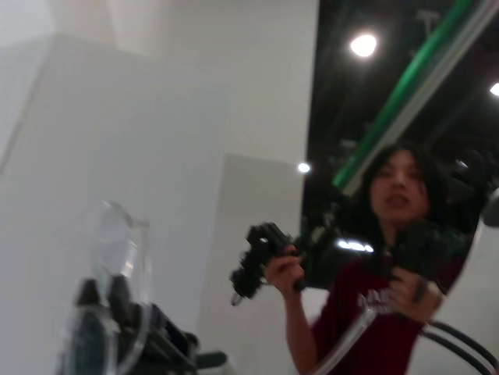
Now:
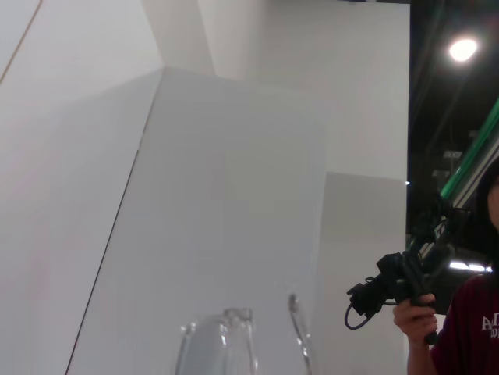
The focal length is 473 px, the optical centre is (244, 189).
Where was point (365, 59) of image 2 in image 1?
[272, 45]
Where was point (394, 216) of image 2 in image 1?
[290, 201]
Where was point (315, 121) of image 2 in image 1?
[216, 105]
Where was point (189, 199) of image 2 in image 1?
[77, 179]
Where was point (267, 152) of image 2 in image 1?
[165, 134]
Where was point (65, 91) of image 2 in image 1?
out of view
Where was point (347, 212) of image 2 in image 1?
[247, 195]
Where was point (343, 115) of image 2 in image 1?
[248, 99]
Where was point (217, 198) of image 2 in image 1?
[109, 178]
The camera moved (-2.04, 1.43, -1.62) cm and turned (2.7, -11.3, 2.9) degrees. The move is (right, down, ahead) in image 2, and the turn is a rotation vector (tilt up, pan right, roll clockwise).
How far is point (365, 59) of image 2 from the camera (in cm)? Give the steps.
Same point in image 1: (272, 45)
Lens distortion: small
Corrected for the turn = (272, 45) rotated by (-2.7, 11.3, -2.9) degrees = (360, 62)
Parallax in x = 360 − 365 = -5 px, too small to triangulate
Depth by eye ≈ 244.6 cm
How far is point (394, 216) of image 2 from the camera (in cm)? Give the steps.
Same point in image 1: (290, 201)
Lens distortion: small
Corrected for the turn = (290, 201) rotated by (-2.7, 11.3, -2.9) degrees = (389, 219)
Parallax in x = 389 − 394 = -5 px, too small to triangulate
Depth by eye ≈ 205.5 cm
